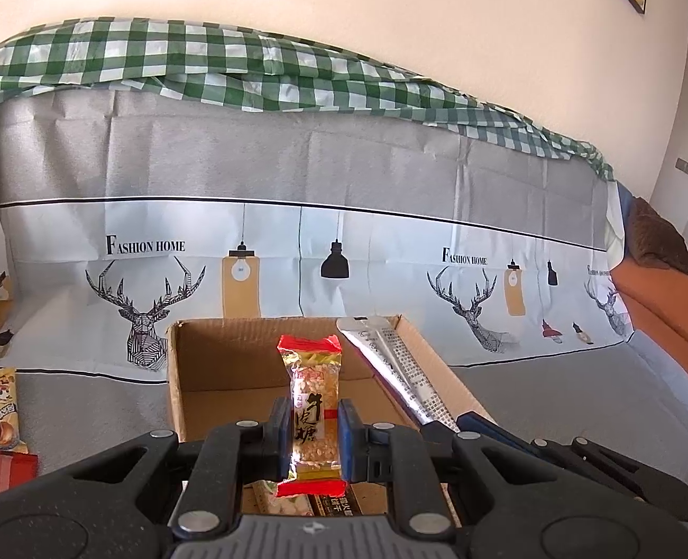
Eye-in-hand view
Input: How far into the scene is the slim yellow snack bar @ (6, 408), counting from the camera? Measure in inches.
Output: 11.6 in
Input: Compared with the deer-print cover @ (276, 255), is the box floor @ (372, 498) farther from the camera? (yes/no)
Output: no
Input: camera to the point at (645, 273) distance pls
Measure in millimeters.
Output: 1068 mm
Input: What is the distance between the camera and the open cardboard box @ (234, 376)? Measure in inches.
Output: 17.2 in
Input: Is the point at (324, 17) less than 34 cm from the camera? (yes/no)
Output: no
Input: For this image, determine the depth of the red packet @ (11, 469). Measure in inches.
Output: 10.0 in
